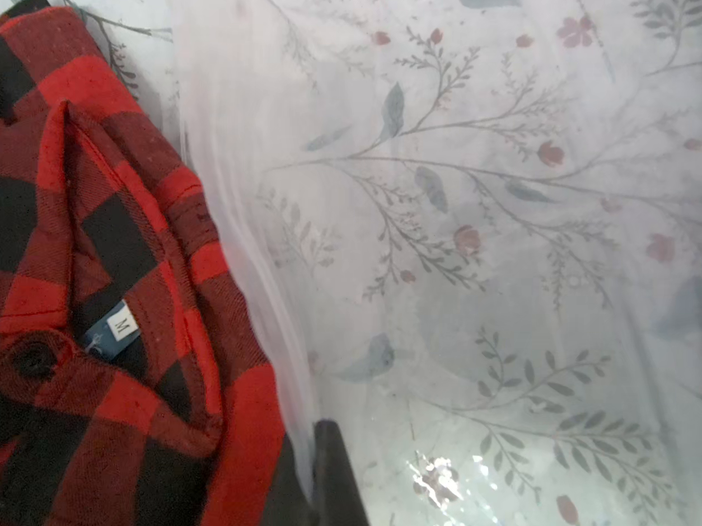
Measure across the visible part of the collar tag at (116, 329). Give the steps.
Actual span ≈ 2.4 cm
Edge pixels: (91, 352), (133, 315)
Span in the image = √((133 - 91)² + (352 - 315)²) = 56 px
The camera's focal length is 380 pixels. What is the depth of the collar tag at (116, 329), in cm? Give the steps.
Depth = focal length × actual span / span in the image = 380 × 2.4 / 56 = 16.3 cm
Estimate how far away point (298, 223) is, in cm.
18.0
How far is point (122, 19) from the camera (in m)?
0.217
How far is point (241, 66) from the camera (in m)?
0.201
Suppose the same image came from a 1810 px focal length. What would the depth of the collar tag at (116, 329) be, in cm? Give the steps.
Depth = focal length × actual span / span in the image = 1810 × 2.4 / 56 = 77.6 cm
